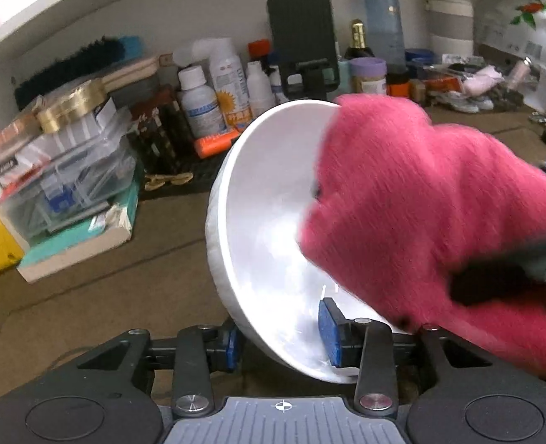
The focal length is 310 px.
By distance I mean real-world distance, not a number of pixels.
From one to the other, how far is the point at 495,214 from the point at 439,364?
5.5 cm

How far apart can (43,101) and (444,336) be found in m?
0.415

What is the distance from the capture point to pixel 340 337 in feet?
0.329

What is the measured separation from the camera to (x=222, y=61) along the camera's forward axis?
0.329 m

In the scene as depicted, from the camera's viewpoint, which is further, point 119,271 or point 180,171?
point 180,171

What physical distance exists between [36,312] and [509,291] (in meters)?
0.338

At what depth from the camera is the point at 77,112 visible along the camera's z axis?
238 mm

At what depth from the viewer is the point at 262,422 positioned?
52 millimetres

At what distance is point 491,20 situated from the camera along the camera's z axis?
0.342 metres

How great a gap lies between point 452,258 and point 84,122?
304 millimetres

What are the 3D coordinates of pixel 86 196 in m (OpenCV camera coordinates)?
(-0.182, -0.026, 0.266)

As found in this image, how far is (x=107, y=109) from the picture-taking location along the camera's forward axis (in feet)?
0.920

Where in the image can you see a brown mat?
(90, 310)

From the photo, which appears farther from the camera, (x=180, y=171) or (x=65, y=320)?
(x=180, y=171)

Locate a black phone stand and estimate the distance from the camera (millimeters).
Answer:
[303,39], 279 millimeters

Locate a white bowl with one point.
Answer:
(261, 222)

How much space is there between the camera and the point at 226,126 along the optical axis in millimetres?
381

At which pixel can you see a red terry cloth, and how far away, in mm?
[423, 214], 92 mm

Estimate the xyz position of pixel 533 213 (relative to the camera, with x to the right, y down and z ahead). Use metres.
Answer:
(0.090, -0.004, 0.080)

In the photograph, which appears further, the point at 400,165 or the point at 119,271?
the point at 119,271

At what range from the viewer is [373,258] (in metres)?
0.104
